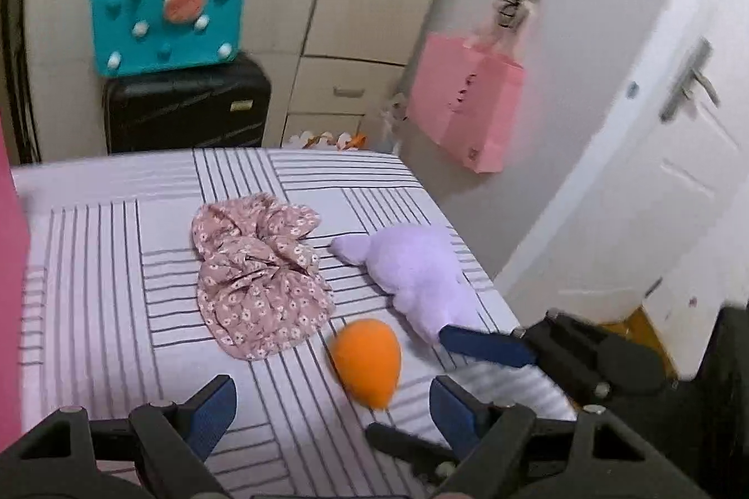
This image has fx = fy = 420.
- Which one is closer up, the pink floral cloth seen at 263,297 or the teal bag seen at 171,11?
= pink floral cloth
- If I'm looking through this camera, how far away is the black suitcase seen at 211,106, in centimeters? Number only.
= 76.8
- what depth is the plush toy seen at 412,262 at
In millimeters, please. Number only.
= 284
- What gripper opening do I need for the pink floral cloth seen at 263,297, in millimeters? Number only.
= 77
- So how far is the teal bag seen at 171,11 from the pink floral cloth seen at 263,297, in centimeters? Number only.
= 65.8
